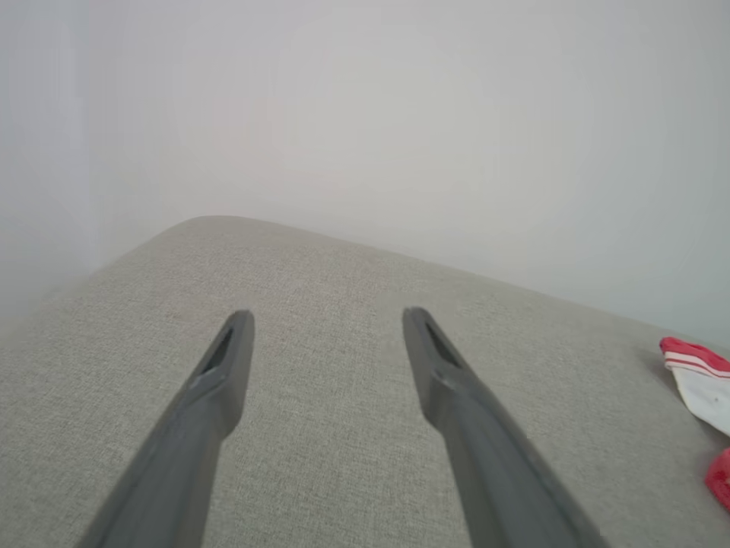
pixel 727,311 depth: 66.4 centimetres
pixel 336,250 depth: 45.7 centimetres
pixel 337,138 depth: 58.3 centimetres
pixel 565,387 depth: 31.7 centimetres
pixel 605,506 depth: 23.7 centimetres
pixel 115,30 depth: 53.9 centimetres
